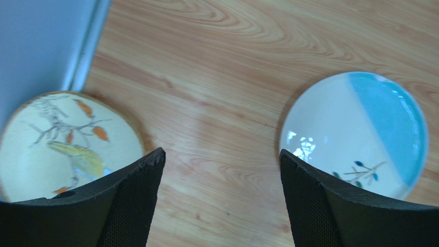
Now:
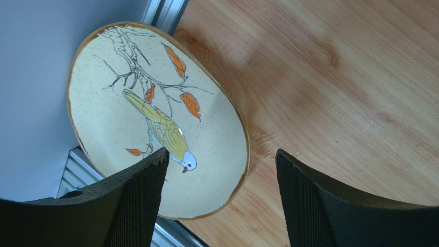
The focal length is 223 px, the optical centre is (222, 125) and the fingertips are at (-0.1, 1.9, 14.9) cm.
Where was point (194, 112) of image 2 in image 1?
[104, 137]
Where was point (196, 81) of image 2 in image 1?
[100, 116]
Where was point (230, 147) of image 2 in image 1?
[132, 150]
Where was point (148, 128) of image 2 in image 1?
[71, 163]
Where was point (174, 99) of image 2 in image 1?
[88, 134]
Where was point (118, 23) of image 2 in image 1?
[42, 94]
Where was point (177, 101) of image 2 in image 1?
[90, 134]
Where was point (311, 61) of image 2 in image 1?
[159, 88]
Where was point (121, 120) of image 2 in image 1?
[47, 167]
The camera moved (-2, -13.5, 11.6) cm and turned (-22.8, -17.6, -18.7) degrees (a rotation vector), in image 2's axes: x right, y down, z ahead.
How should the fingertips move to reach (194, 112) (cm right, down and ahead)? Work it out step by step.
Same point in image 1: (104, 137)
Lens distortion: small
With the camera's turn undone = (104, 137) rotated by (22.8, 17.6, 18.7) degrees = (192, 22)
Disparity in y = 22 − 112 = -90 px
Pixels from centre = 22 − 125 = -103 px
Depth = (focal length × move down − pixels from centre × move ahead) / disparity = (223 × (-13.5) − (-103) × 11.6) / (-90) = (-3010.5 − (-1194.8)) / (-90) = -1815.7 / (-90) = 20.2 cm
Right of the camera = (x − centre x) × depth / focal length = (194 − 222) × 20.2 / 223 = -2.5 cm
Down from the camera = (y − centre y) × depth / focal length = (112 − 125) × 20.2 / 223 = -1.2 cm
Offset = (right, down, depth) − fingertips = (-2.5, -1.2, 20.2) − (-0.1, 1.9, 14.9) = (-2.4, -3.1, 5.3) cm
Between the fingers? no
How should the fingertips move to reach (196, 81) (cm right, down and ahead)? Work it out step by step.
Same point in image 1: (100, 116)
Lens distortion: small
With the camera's turn undone = (100, 116) rotated by (22.8, 17.6, 18.7) degrees = (192, -2)
Disparity in y = -2 − 81 = -83 px
Pixels from centre = -2 − 125 = -127 px
Depth = (focal length × move down − pixels from centre × move ahead) / disparity = (223 × (-13.5) − (-127) × 11.6) / (-83) = (-3010.5 − (-1473.2)) / (-83) = -1537.3 / (-83) = 18.5 cm
Right of the camera = (x − centre x) × depth / focal length = (196 − 222) × 18.5 / 223 = -2.2 cm
Down from the camera = (y − centre y) × depth / focal length = (81 − 125) × 18.5 / 223 = -3.7 cm
Offset = (right, down, depth) − fingertips = (-2.2, -3.7, 18.5) − (-0.1, 1.9, 14.9) = (-2.1, -5.6, 3.6) cm
Between the fingers? no
